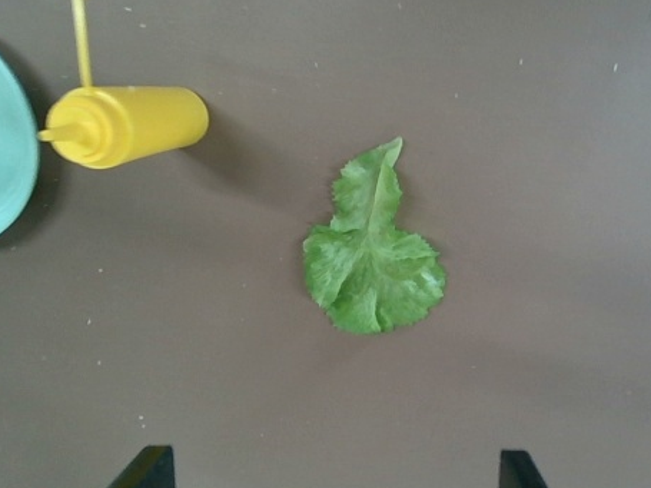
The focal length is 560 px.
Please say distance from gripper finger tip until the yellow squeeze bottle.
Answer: 10.2 inches.
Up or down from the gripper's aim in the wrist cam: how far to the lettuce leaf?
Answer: That's 1.3 inches up, gripper frame.
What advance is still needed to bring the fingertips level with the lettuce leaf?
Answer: 12.3 inches.
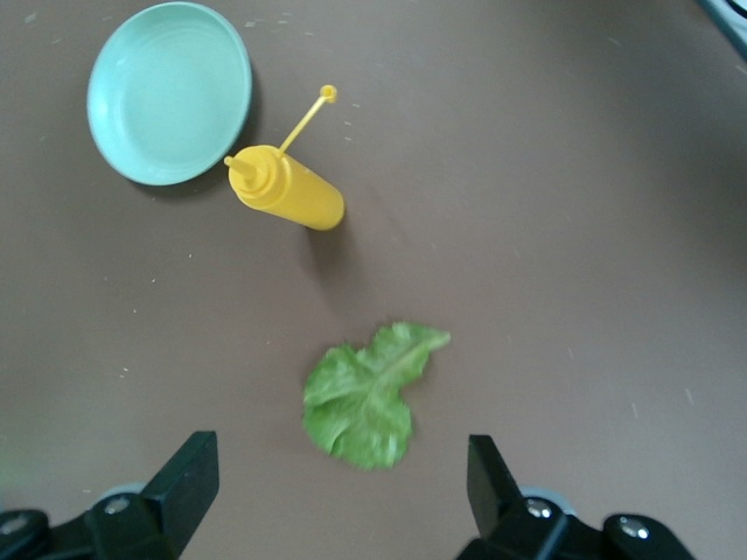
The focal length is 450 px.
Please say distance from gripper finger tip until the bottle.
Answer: 8.8 inches.
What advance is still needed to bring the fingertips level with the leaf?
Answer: 10.6 inches.
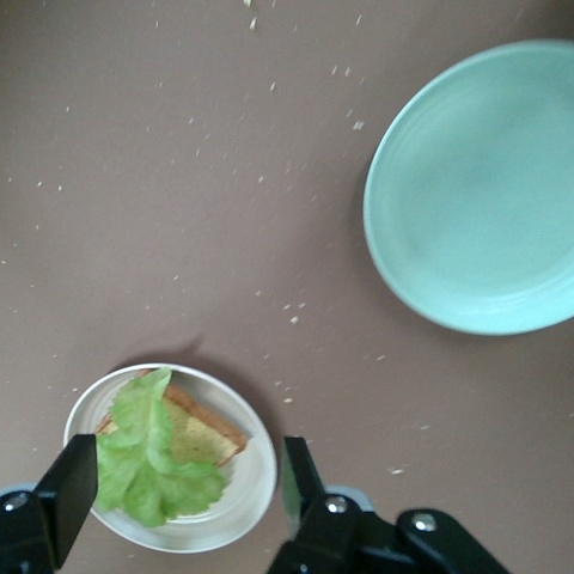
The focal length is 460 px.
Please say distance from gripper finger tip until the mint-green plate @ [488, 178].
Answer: 11.9 inches.
